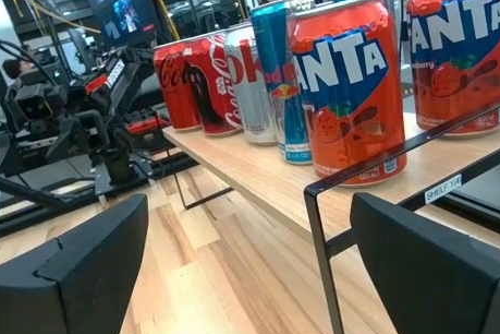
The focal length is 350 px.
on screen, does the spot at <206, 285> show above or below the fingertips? Below
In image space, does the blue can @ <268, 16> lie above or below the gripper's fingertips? Above
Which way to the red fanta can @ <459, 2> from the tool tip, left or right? Right
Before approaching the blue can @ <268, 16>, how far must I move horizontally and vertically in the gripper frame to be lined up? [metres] 0.026 metres to the right and 0.052 metres up
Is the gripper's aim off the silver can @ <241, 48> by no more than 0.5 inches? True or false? False
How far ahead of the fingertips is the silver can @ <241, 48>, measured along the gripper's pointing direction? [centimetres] ~25.2 centimetres
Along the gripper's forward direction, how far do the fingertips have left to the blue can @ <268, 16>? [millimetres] ~195 millimetres
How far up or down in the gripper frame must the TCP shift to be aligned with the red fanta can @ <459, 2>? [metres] 0.062 metres up
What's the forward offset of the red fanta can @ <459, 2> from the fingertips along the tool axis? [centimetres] ~16.2 centimetres
